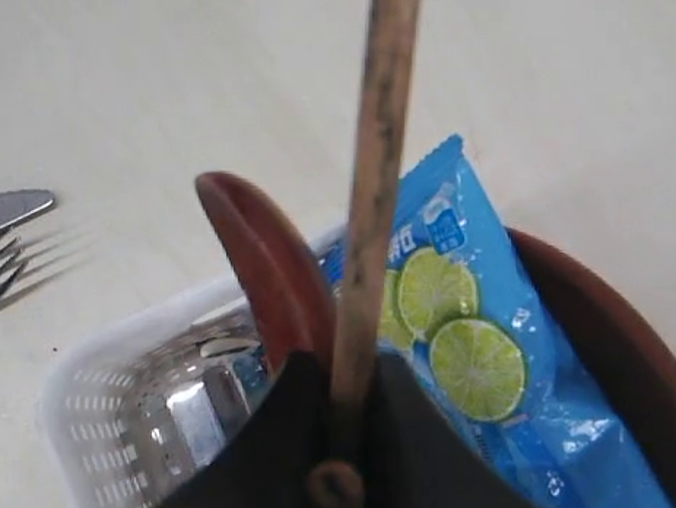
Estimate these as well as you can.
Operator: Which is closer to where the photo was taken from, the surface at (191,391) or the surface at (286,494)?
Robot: The surface at (286,494).
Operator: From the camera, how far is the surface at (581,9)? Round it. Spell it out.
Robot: Thirty-four centimetres.
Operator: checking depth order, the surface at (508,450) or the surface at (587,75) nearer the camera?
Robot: The surface at (508,450).
